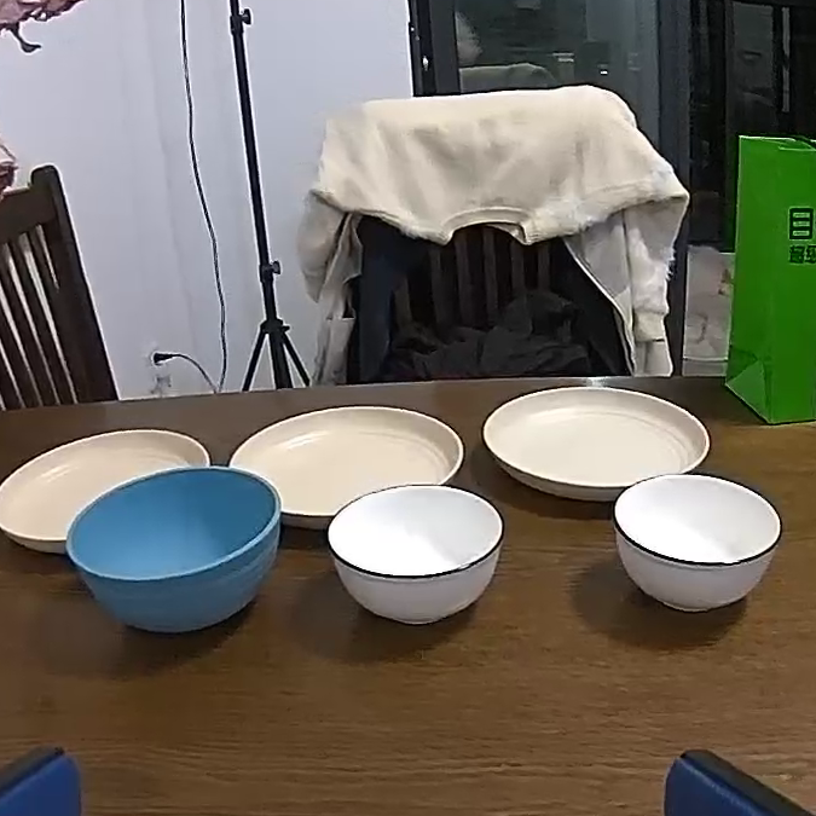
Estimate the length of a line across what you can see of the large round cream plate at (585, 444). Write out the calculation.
Physical span ≈ 20.0 cm
Edges: (485, 443), (709, 443)
Apparent span = 709 - 485 = 224 px
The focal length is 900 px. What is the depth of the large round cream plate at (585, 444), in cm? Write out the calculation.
Depth = focal length * physical span / apparent span = 900 * 20.0 / 224 = 80.4 cm
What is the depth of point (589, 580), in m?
0.63
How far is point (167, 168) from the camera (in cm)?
188.4
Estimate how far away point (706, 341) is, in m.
3.02
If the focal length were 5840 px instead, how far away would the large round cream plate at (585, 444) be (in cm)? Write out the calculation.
Depth = focal length * physical span / apparent span = 5840 * 20.0 / 224 = 521.4 cm
